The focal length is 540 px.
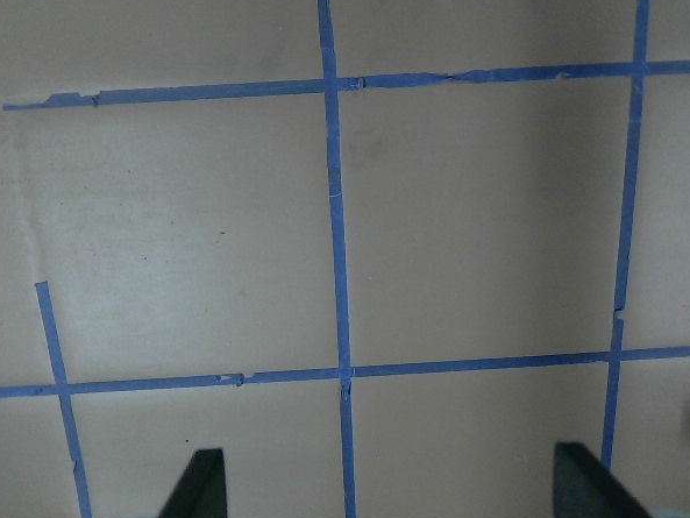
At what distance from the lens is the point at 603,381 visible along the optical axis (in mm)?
485

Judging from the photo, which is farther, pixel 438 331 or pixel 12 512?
pixel 12 512

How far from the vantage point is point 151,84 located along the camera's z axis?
0.412 metres

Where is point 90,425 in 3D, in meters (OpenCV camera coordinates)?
(-0.227, 0.149, 0.482)

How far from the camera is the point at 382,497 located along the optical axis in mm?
508

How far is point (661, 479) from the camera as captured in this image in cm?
51.2

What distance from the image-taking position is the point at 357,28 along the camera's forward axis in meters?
0.406

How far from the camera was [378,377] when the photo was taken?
0.478m

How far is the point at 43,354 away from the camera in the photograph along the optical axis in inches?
18.27

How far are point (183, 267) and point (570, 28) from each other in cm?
35.6

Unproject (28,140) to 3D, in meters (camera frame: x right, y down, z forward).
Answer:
(-0.246, -0.092, 0.420)

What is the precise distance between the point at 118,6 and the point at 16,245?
20.5 cm

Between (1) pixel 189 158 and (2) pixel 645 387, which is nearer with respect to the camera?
(1) pixel 189 158

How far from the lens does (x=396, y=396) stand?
48.2cm

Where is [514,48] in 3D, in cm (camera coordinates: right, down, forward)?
(12.9, -16.0, 41.2)

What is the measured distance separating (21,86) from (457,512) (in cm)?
52.5

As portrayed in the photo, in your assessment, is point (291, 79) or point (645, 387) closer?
point (291, 79)

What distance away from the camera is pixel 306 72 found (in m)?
0.413

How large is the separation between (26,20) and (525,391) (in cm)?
50.3

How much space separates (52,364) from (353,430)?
26.8 centimetres

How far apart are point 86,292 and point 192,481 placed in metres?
0.373
